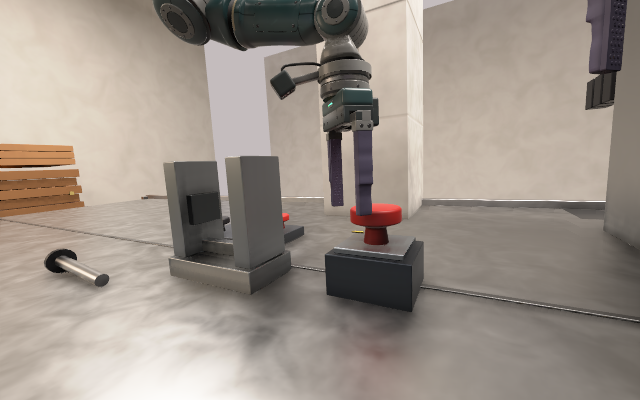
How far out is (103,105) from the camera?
3859 mm

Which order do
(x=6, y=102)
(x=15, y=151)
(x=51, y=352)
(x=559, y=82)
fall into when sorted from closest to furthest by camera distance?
1. (x=51, y=352)
2. (x=15, y=151)
3. (x=6, y=102)
4. (x=559, y=82)

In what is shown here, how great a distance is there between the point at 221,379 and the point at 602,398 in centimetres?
28.2

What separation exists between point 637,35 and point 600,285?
0.47m

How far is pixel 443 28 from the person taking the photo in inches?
203.35

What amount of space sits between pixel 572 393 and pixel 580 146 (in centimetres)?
605.7

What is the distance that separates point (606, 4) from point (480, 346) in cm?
28.1

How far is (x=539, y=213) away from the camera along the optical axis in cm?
78.5

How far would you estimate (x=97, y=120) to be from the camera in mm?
3799

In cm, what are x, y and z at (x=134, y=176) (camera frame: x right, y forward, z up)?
(-292.1, 423.6, 37.0)

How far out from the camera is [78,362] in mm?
253

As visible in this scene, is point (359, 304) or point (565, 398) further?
point (359, 304)

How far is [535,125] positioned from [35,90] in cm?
736.1

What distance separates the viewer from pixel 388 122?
0.78m

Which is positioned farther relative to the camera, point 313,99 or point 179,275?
point 313,99

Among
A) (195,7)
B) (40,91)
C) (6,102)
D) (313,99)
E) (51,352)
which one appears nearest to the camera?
(51,352)

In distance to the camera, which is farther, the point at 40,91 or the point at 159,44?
the point at 159,44

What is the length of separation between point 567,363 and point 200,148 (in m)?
5.78

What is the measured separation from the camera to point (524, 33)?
4.62 meters

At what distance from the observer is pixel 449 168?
5446 mm

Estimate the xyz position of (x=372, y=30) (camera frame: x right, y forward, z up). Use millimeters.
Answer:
(150, 770, 485)

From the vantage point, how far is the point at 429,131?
5.53 metres

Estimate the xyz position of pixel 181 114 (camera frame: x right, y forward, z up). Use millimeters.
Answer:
(-2532, 4918, 1563)
